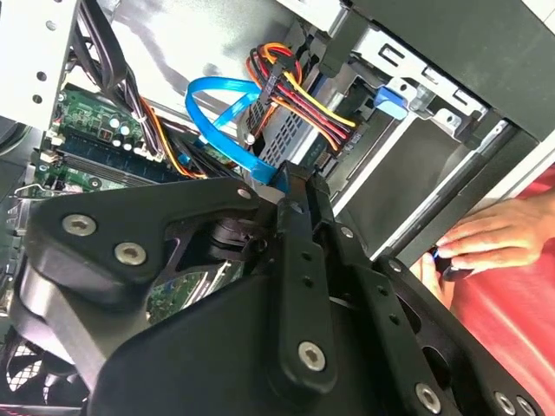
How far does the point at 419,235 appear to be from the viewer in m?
0.211

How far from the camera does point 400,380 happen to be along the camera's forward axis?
6.8 centimetres

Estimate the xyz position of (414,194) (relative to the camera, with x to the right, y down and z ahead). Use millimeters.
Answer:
(89, -7, 222)

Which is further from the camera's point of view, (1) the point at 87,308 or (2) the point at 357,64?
(2) the point at 357,64

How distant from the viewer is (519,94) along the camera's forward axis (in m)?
0.162

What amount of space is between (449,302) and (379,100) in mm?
454

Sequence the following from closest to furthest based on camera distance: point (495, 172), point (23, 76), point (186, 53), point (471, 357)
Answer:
1. point (471, 357)
2. point (23, 76)
3. point (495, 172)
4. point (186, 53)

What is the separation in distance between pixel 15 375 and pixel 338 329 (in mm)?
354

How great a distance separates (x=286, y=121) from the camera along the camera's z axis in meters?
0.226

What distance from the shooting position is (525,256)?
42.7cm

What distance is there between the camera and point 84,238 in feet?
0.230

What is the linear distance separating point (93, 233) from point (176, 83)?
262 mm

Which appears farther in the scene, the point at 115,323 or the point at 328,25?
the point at 328,25

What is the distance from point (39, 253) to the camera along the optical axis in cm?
6.7

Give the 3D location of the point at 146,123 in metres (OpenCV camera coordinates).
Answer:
(-0.092, -0.058, 0.242)

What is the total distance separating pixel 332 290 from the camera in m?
0.113

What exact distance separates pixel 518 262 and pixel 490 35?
0.388 metres

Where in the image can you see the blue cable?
[221,113]
